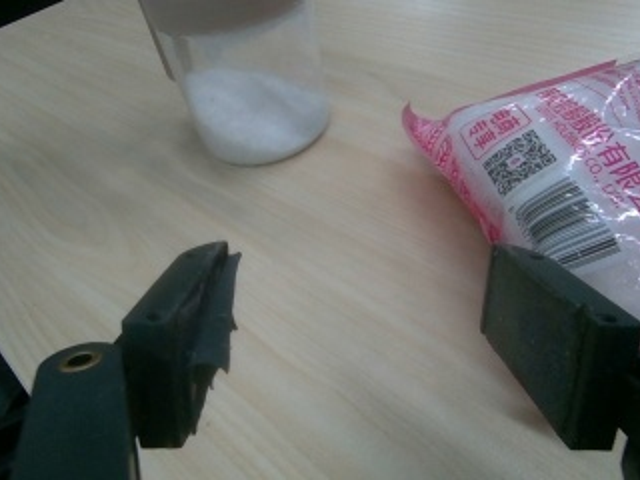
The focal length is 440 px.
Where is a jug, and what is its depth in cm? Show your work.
Pixel: (249, 95)
Edge pixels: (180, 86), (318, 61)
Size in pixels = sqrt((318 - 180)^2 + (86 - 61)^2) = 140 px
Real size ≈ 7.2 cm
Depth = focal length * real size / size in pixels = 440 * 7.2 / 140 = 22.6 cm
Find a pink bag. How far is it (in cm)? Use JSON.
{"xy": [597, 169], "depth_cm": 13.3}
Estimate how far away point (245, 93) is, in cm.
21.1
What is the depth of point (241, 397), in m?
0.157
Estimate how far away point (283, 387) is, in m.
0.157
